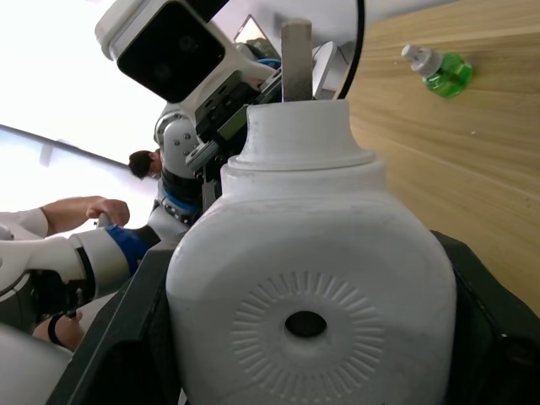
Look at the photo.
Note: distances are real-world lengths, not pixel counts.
the spot at <425, 278> ↔ the spot at <164, 262> distance: 5.6 centimeters
the spot at <353, 194> ↔ the spot at <40, 265> distance: 28.2 centimeters
the spot at <200, 324> ↔ the spot at <221, 219> distance: 2.1 centimeters
the spot at <221, 219> camera distance: 6.5 centimeters
the spot at <423, 161> z-depth: 37.3 centimeters
the spot at <353, 194> z distance from camera: 6.3 centimeters
the spot at <40, 265> distance to camera: 25.7 centimeters
